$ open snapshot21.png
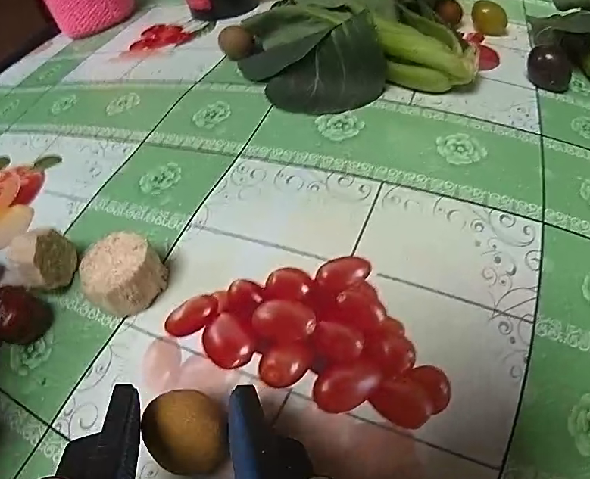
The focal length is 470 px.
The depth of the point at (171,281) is 16.9 centimeters.
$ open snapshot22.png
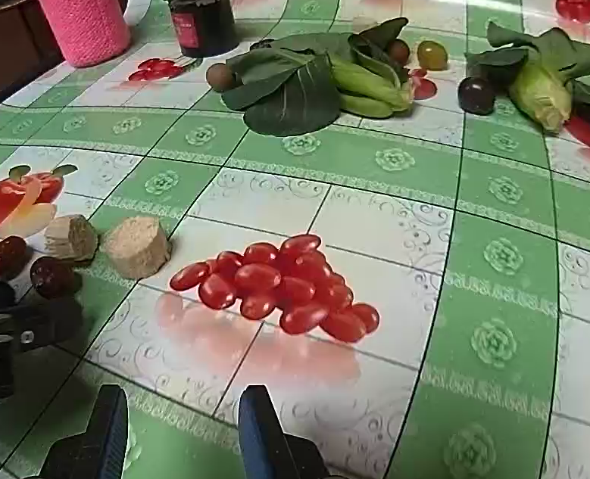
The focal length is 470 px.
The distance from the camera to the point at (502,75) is 29.7 centimeters.
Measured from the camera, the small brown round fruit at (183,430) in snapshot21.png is 10.8 centimeters away.
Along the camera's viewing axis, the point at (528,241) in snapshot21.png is 16.3 centimeters out.
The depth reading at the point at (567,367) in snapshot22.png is 16.8 centimeters.
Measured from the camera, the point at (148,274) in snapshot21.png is 15.5 centimeters away.
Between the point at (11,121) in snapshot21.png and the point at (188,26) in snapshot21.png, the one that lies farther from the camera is the point at (188,26) in snapshot21.png.
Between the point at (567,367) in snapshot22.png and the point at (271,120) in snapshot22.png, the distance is 22.5 centimeters.
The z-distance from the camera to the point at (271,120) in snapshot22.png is 30.0 centimeters.
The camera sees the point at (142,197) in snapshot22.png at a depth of 26.3 centimeters.
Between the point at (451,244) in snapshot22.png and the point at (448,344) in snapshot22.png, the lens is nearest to the point at (448,344) in snapshot22.png.
